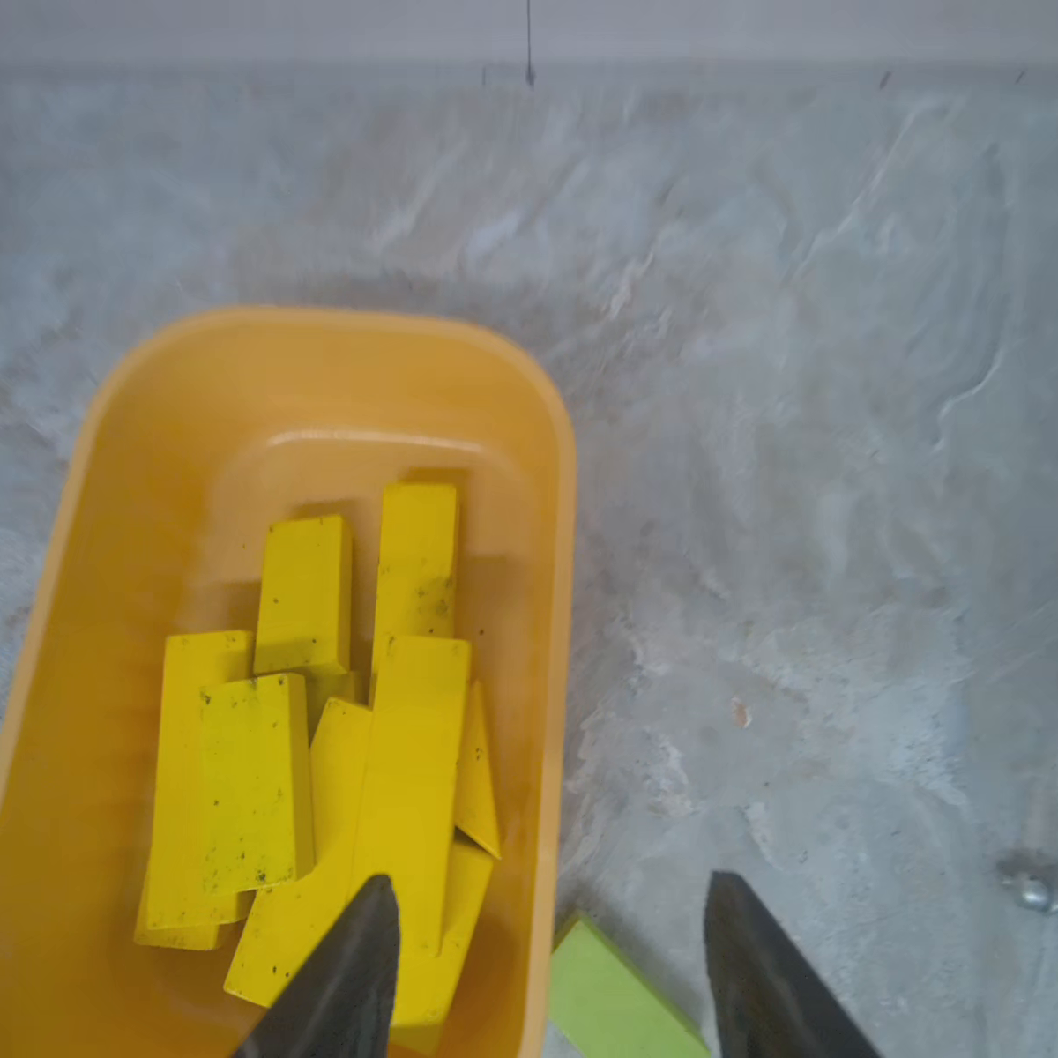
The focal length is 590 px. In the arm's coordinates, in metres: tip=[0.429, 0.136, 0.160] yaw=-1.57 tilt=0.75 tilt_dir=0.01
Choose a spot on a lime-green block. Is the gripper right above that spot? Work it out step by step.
Lime-green block: at (608, 1011)
Going straight down, the gripper lands at: (559, 832)
Gap right in the image: about 0.017 m
Gap up in the image: about -0.059 m
Image right, in the arm's axes = (cos(yaw), sin(yaw)) = (cos(-1.57), sin(-1.57)) = (0.001, -1.000)
Image up, in the arm's axes = (-sin(yaw), cos(yaw)) = (1.000, 0.001)
Move = gap right * image right + gap up * image up = 0.017 * (0.001, -1.000) + (-0.059) * (1.000, 0.001) = (-0.059, -0.017) m
New position = tip + move = (0.429, 0.136) + (-0.059, -0.017) = (0.370, 0.119) m
Distance to move = sqrt((-0.059)^2 + (-0.017)^2) = 0.061 m
Lined up (within 0.02 m)? 0.061 >= 0.02, so no
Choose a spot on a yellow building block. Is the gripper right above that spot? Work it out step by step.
Yellow building block: at (303, 585)
Going straight down, the gripper lands at: (559, 832)
Gap right in the image: about -0.098 m
Gap up in the image: about 0.076 m
Image right, in the arm's axes = (cos(yaw), sin(yaw)) = (cos(-1.57), sin(-1.57)) = (0.001, -1.000)
Image up, in the arm's axes = (-sin(yaw), cos(yaw)) = (1.000, 0.001)
Move = gap right * image right + gap up * image up = -0.098 * (0.001, -1.000) + 0.076 * (1.000, 0.001) = (0.076, 0.098) m
New position = tip + move = (0.429, 0.136) + (0.076, 0.098) = (0.505, 0.234) m
Distance to move = sqrt(0.076^2 + 0.098^2) = 0.124 m
Lined up (within 0.02 m)? 0.124 >= 0.02, so no
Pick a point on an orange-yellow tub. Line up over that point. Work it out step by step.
Orange-yellow tub: at (268, 413)
Going straight down, the gripper lands at: (559, 832)
Gap right in the image: about -0.123 m
Gap up in the image: about 0.146 m
Image right, in the arm's axes = (cos(yaw), sin(yaw)) = (cos(-1.57), sin(-1.57)) = (0.001, -1.000)
Image up, in the arm's axes = (-sin(yaw), cos(yaw)) = (1.000, 0.001)
Move = gap right * image right + gap up * image up = -0.123 * (0.001, -1.000) + 0.146 * (1.000, 0.001) = (0.146, 0.123) m
New position = tip + move = (0.429, 0.136) + (0.146, 0.123) = (0.575, 0.259) m
Distance to move = sqrt(0.146^2 + 0.123^2) = 0.191 m
Lined up before the move (within 0.02 m)? 0.191 >= 0.02, so no
